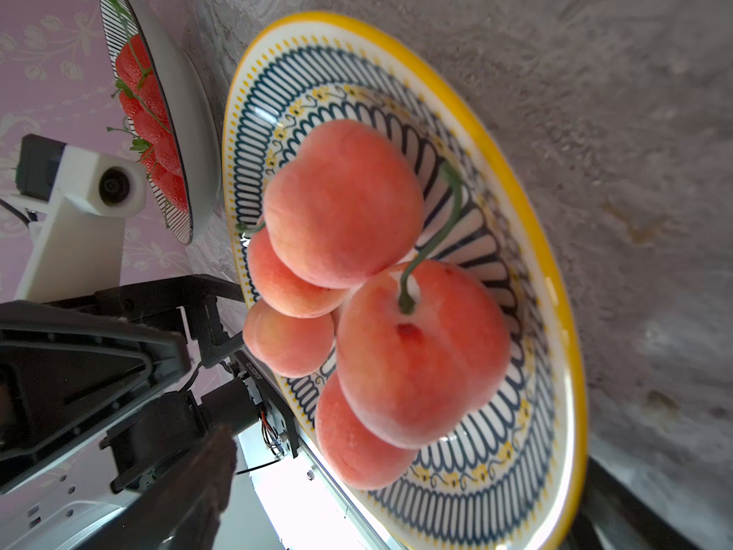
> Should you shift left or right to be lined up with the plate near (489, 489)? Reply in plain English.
For alignment with the plate near (489, 489), the direction of travel is right.
